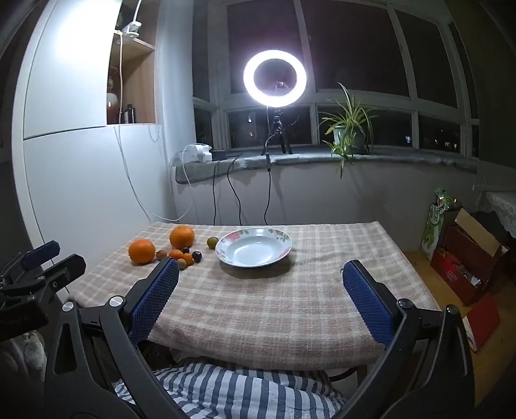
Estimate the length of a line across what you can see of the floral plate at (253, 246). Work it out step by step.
Physical size ≈ 17.6 cm
Opposite edges: (215, 247), (291, 247)
Size in the image = 291 - 215 = 76 px
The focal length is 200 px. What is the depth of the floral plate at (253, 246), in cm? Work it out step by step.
Distance from the camera = focal length × physical size / size in the image = 200 × 17.6 / 76 = 46.3 cm
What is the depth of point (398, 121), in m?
1.204
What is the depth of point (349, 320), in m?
0.245
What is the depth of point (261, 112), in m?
1.425
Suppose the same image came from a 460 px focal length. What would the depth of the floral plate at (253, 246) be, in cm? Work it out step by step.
Distance from the camera = focal length × physical size / size in the image = 460 × 17.6 / 76 = 106.5 cm
